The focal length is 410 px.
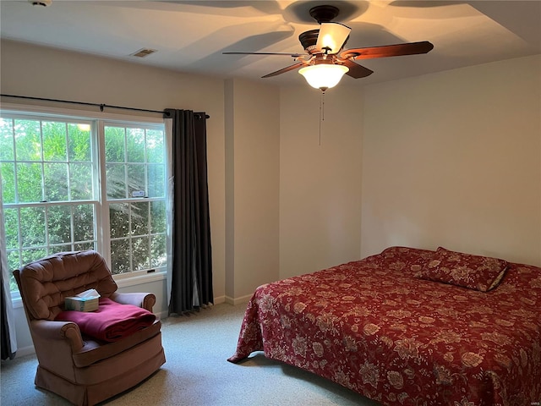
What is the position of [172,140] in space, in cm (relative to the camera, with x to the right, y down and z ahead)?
(-98, -62, 404)

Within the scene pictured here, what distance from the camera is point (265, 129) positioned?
4742 mm

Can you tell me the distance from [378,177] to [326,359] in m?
2.56

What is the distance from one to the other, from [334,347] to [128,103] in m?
2.83

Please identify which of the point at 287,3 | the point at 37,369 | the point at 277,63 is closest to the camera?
the point at 287,3

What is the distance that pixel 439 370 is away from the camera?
2.13 metres

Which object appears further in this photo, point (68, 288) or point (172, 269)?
point (172, 269)

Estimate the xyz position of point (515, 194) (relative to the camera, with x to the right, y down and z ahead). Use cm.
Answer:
(221, -7, 367)

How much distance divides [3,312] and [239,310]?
2.17 metres

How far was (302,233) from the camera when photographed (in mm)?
4945

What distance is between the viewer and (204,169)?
4.26m

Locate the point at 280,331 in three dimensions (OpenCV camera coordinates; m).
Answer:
(0.07, 0.96, 3.02)

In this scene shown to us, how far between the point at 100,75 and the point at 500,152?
3712 mm

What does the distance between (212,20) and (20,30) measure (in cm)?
142

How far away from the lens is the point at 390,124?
454 centimetres

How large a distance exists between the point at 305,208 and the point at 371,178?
0.85m

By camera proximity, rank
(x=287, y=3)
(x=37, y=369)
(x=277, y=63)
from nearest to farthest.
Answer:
1. (x=287, y=3)
2. (x=37, y=369)
3. (x=277, y=63)

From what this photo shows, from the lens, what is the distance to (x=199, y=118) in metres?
4.21

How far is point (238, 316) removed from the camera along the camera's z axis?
13.9ft

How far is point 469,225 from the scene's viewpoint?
3.96 metres

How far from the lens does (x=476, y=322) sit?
2512mm

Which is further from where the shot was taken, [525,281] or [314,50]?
[525,281]

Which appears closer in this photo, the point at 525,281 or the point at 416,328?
the point at 416,328
